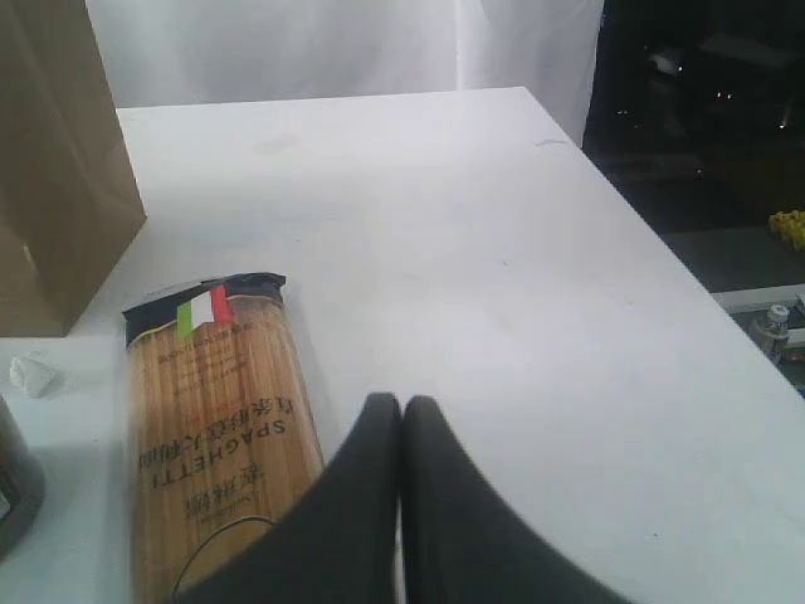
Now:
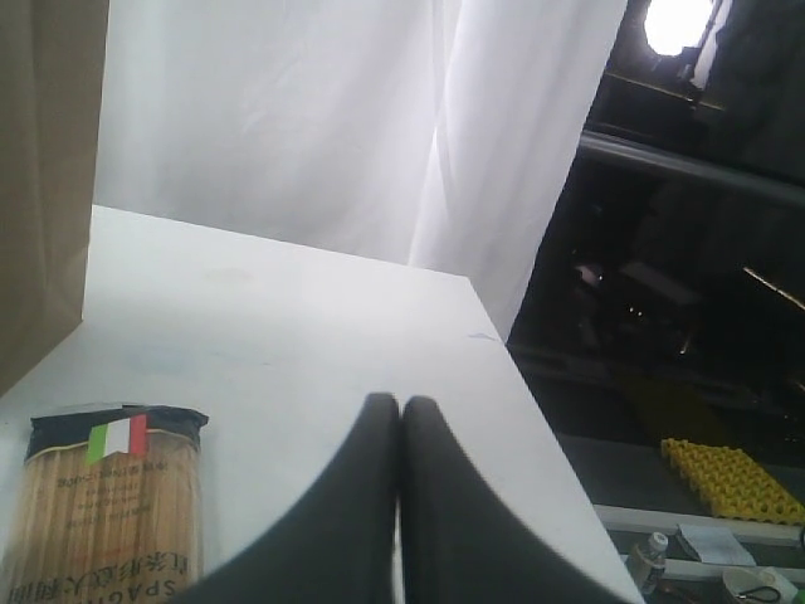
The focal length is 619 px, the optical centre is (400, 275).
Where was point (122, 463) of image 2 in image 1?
[212, 331]
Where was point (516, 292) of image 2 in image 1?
[581, 90]
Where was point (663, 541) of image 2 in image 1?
[783, 312]
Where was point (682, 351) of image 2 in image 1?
[781, 125]
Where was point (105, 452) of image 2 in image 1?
[193, 325]
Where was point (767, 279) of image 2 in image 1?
out of view
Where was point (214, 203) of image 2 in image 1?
[243, 76]
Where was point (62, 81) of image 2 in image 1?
out of view
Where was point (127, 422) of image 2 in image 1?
[208, 295]
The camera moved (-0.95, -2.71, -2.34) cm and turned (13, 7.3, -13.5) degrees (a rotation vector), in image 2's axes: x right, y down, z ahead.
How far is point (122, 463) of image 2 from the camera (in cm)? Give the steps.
In image 1: (212, 331)
Lens distortion: small
With the camera's turn undone = (212, 331) rotated by (-13, -7.3, 13.5) degrees = (86, 423)
Shift in y = 423 − 463 = -40 px
Pixels from centre = 423 − 275 = 148 px
Depth = (focal length × move down − pixels from centre × move ahead) ÷ shift = (619 × (-2.71) − 148 × (-2.34)) ÷ (-40) = (-1677.49 − (-346.32)) ÷ (-40) = -1331.17 ÷ (-40) = 33.3 cm
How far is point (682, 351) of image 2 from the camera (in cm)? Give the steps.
In image 1: (781, 125)
Lens distortion: small
With the camera's turn undone = (781, 125) rotated by (-13, -7.3, 13.5) degrees = (682, 349)
Shift in y = 349 − 351 = -2 px, too small to triangulate
Depth by eye ≈ 260.2 cm
